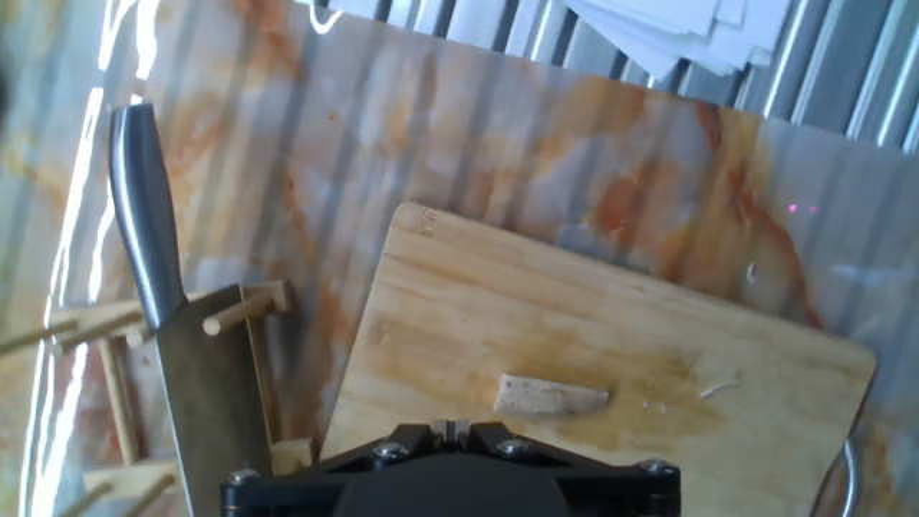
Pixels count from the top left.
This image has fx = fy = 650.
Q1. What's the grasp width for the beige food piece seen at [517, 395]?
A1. 0.024 meters

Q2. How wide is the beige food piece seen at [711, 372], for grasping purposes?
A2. 0.028 meters

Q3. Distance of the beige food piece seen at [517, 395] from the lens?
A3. 0.415 meters

